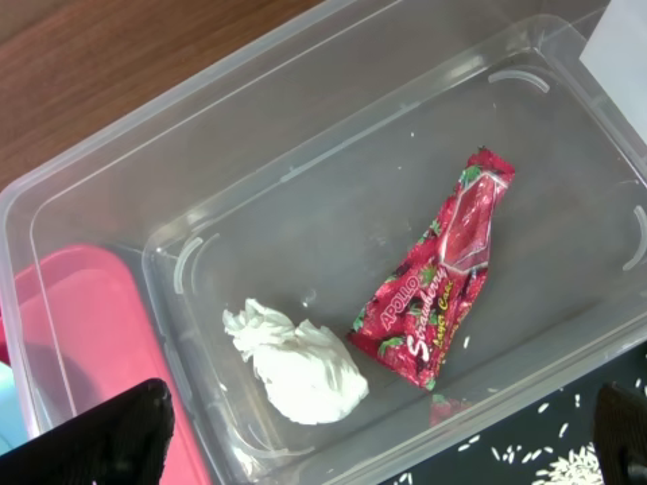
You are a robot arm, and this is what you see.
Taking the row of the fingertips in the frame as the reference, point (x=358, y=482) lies below it.
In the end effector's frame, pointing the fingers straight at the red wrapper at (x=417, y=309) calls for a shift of 0.019 metres right and 0.064 metres down.
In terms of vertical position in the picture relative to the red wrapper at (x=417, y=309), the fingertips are further down.
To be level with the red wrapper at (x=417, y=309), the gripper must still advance 0.134 metres.
